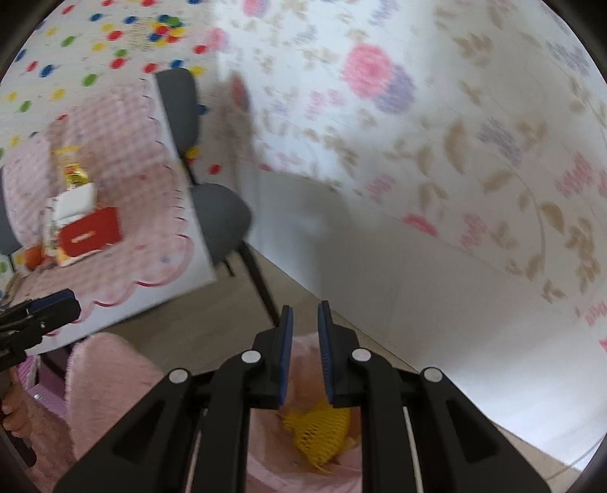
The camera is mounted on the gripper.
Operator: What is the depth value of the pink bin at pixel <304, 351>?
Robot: 14.7 inches
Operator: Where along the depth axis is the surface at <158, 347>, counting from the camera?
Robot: 26.6 inches
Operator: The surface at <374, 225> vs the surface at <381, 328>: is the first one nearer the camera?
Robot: yep
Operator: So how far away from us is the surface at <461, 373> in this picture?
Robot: 16.6 inches
